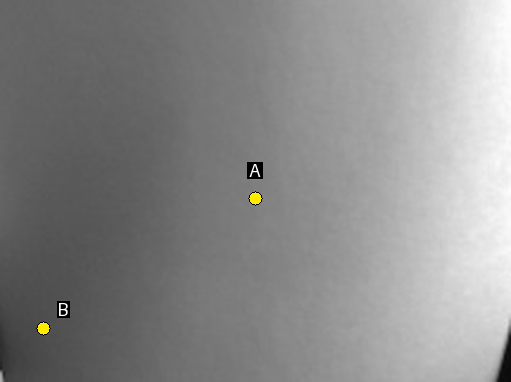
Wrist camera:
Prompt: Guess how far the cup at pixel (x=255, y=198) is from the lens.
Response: 5 centimetres

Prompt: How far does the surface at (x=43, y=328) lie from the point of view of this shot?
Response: 6 centimetres

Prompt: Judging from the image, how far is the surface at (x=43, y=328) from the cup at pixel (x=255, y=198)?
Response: 3 centimetres

